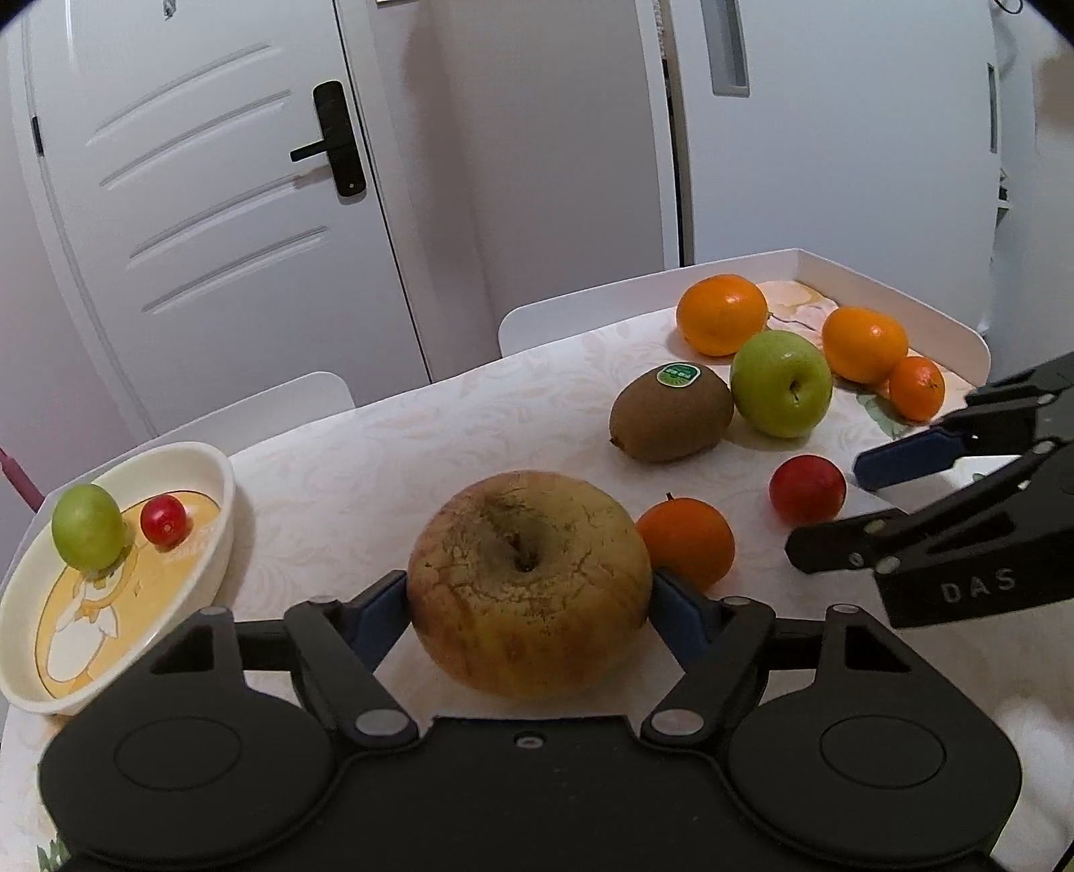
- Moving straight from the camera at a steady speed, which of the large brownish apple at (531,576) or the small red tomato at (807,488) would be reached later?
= the small red tomato
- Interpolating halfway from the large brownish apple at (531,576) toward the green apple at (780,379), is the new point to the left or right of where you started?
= right
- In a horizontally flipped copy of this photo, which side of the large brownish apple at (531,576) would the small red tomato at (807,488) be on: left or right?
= left
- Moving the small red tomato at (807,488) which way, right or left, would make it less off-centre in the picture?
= left
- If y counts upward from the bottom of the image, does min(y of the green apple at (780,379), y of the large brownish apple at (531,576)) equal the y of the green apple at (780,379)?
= no
